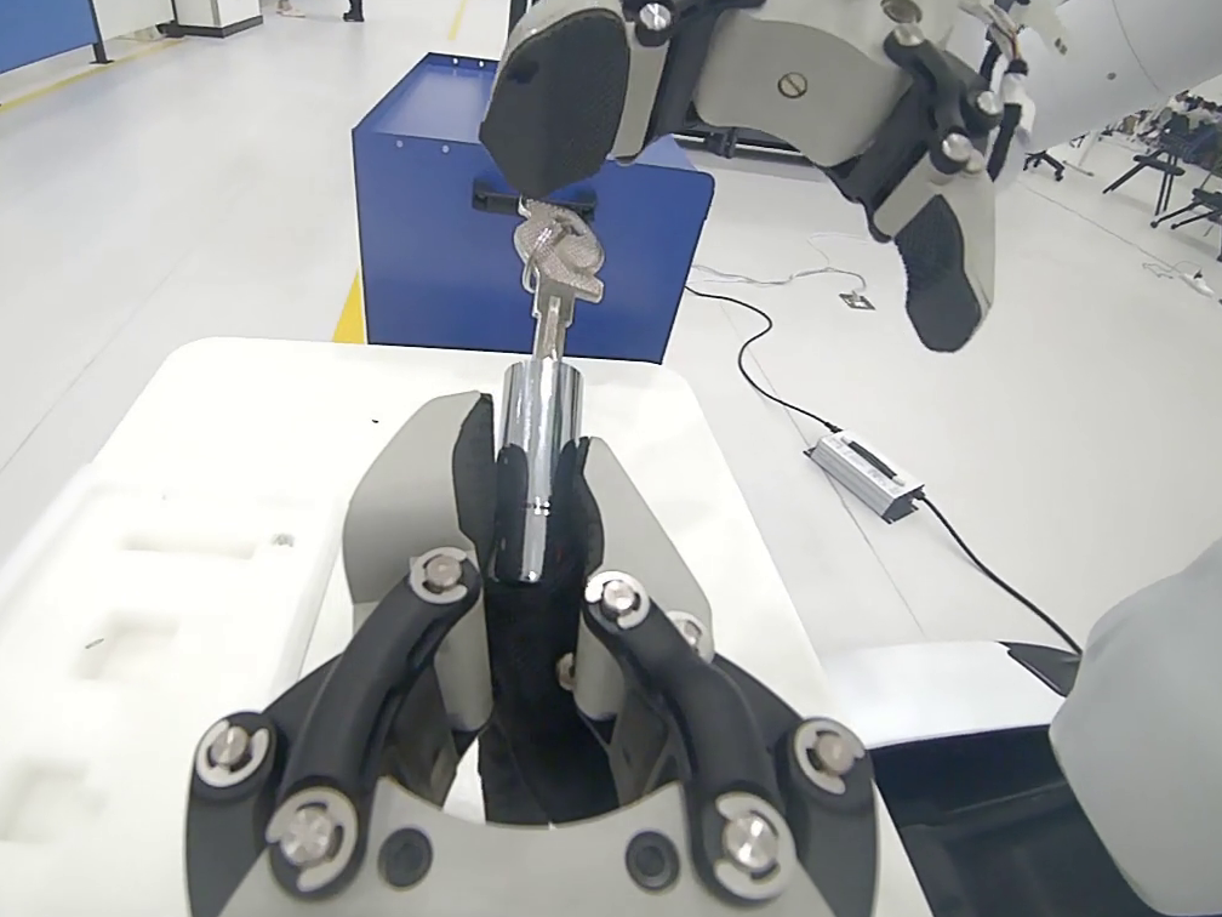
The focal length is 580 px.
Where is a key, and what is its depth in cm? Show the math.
Location: (559, 251)
Edge pixels: (523, 282), (597, 270)
Size in the image = sqrt((597 - 523)^2 + (282 - 270)^2) = 75 px
True size ≈ 1.9 cm
Depth = focal length * true size / size in the image = 580 * 1.9 / 75 = 14.7 cm
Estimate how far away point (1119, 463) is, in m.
1.800
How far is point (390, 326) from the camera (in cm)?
75.9
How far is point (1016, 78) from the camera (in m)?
0.186
